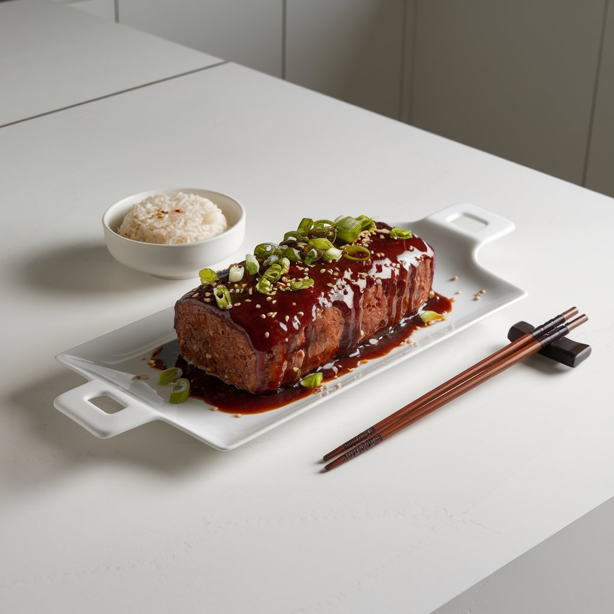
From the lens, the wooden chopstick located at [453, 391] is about 0.925 metres away.
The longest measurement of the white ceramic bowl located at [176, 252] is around 0.110 metres.
